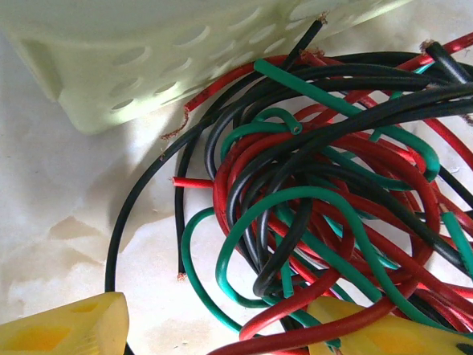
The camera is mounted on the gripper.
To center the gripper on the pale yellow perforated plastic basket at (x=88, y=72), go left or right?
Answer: Left
